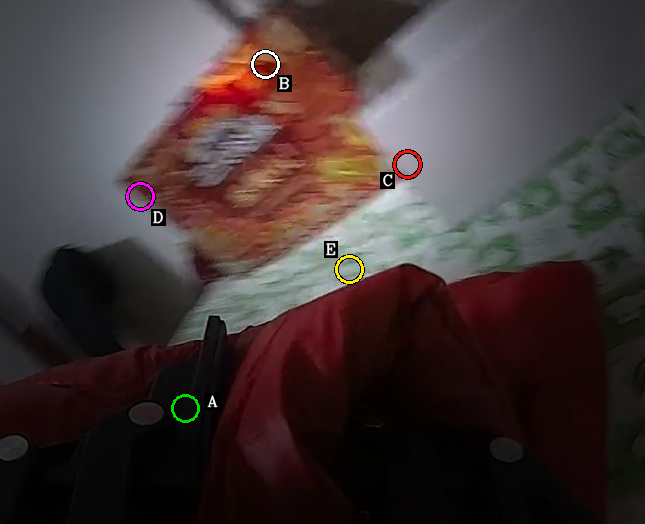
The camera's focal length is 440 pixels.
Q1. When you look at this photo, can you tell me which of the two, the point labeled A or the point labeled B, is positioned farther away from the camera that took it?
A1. the point labeled B

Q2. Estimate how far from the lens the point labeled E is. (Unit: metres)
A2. 0.525 meters

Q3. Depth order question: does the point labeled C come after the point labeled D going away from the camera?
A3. nope

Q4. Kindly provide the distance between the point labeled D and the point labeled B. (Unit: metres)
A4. 0.309 meters

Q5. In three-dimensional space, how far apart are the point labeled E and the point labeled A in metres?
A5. 0.450 meters

